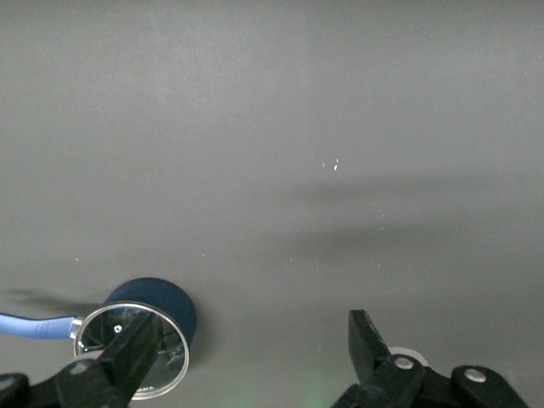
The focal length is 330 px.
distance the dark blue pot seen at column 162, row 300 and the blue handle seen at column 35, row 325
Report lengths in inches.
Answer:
7.2 inches
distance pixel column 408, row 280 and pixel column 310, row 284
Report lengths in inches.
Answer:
6.5 inches
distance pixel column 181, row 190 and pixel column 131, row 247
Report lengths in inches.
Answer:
5.2 inches
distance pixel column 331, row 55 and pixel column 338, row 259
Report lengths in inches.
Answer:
12.3 inches
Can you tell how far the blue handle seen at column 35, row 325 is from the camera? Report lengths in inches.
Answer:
18.9 inches
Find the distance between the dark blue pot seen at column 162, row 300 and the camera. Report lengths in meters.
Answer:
0.514 meters
